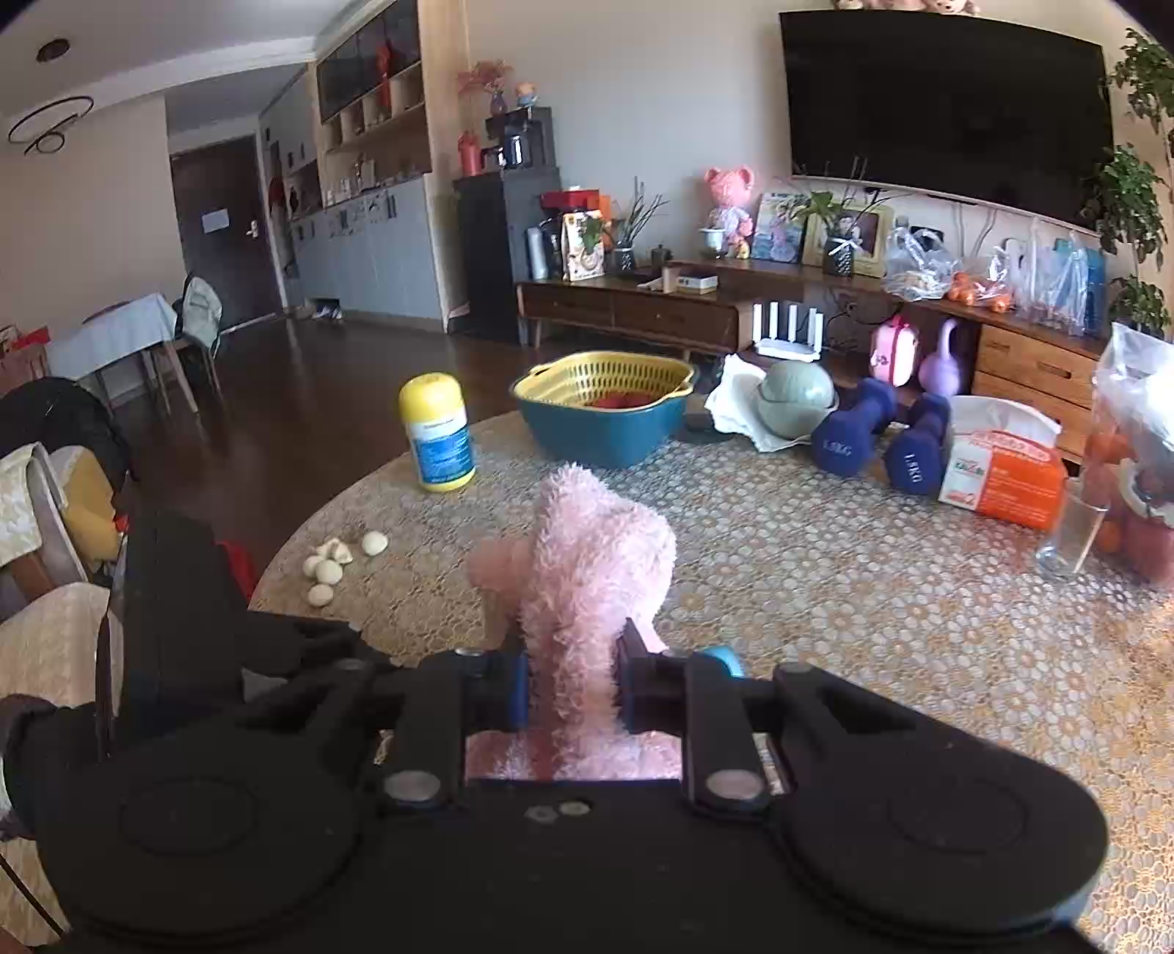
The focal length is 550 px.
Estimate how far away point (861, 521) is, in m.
0.449
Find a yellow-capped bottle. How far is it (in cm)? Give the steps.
Pixel: (434, 415)
Edges: (423, 374), (452, 489)
Apparent size = sqrt((452 - 423)**2 + (489 - 374)**2) = 119 px
Physical size ~ 11.9 cm
Depth = focal length * physical size / apparent size = 550 * 11.9 / 119 = 55.0 cm
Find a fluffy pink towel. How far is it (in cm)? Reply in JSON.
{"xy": [593, 564], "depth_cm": 11.9}
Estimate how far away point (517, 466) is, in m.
0.586
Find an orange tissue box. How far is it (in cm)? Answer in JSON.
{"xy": [1000, 475], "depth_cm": 39.9}
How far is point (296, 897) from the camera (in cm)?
3.6
